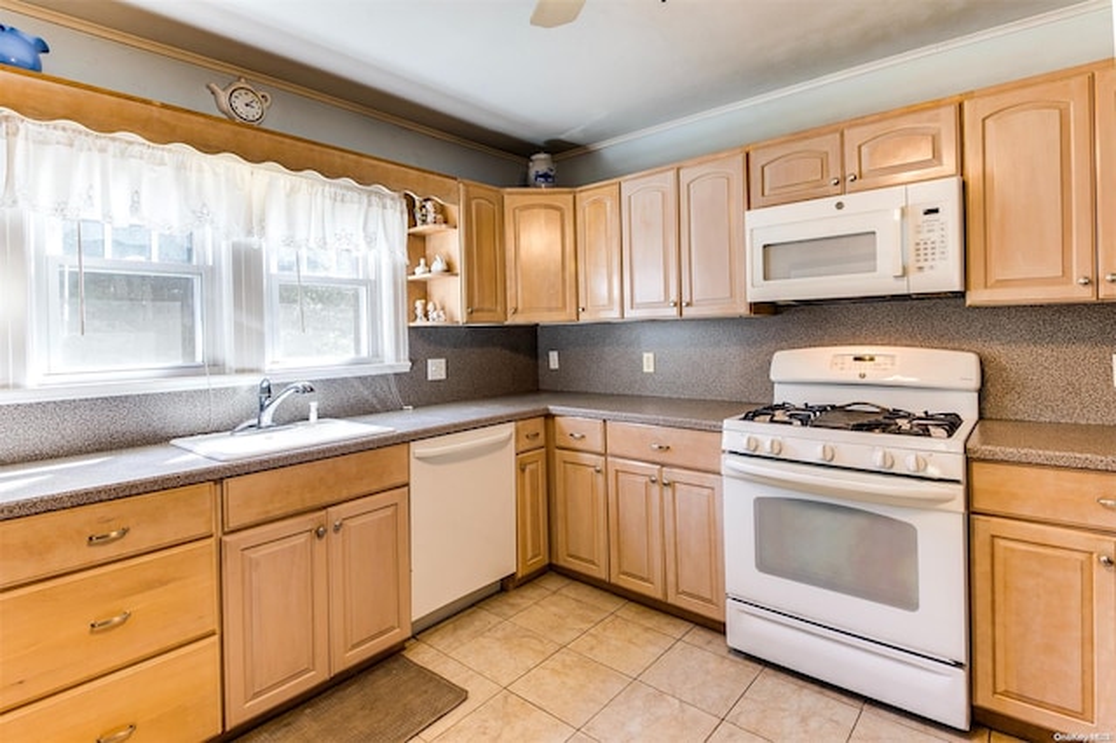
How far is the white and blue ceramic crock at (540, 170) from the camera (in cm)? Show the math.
Edges: (541, 152), (541, 188)
Physical size ~ 20.7 cm
Size in the image = 188 - 152 = 36 px
Focal length ~ 560 px
Depth = focal length * physical size / size in the image = 560 * 20.7 / 36 = 322.0 cm
